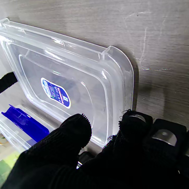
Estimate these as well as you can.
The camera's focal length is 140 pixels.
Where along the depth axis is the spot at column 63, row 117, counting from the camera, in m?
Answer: 0.240
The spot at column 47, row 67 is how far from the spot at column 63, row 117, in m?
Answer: 0.087
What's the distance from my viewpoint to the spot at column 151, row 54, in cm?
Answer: 9.7
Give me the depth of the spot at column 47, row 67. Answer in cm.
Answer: 18.9
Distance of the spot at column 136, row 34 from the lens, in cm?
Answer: 9.7
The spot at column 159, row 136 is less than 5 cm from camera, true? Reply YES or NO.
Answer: NO
